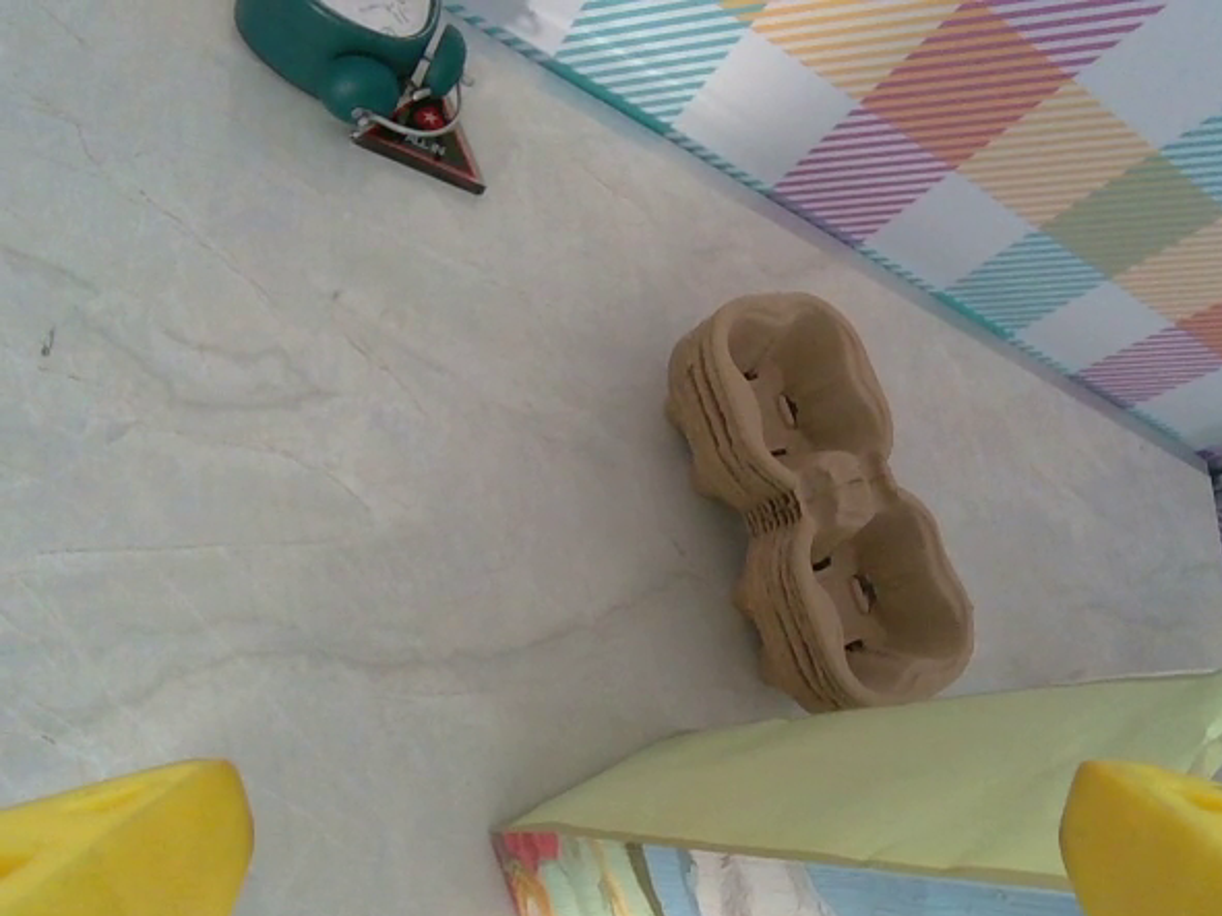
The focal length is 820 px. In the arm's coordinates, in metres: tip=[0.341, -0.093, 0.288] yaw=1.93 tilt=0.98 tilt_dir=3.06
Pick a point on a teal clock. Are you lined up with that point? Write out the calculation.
Teal clock: pixel (364, 56)
Spot straight below the gripper: (270, 832)
Gap right in the image: about -0.023 m (measured in the arm's xy plane; from this camera angle, the point appears right of the landing spot)
Gap up in the image: about 0.332 m
Image right, in the arm's axes = (cos(yaw), sin(yaw)) = (cos(1.93), sin(1.93)) = (-0.352, 0.936)
Image up, in the arm's axes = (-sin(yaw), cos(yaw)) = (-0.936, -0.352)
Move = gap right * image right + gap up * image up = -0.023 * (-0.352, 0.936) + 0.332 * (-0.936, -0.352) = (-0.303, -0.138) m
Goal = tip + move = (0.341, -0.093) + (-0.303, -0.138) = (0.038, -0.231) m
Length of the move = sqrt((-0.303)^2 + (-0.138)^2) = 0.333 m
Lined up (within 0.02 m)? 0.333 >= 0.02, so no
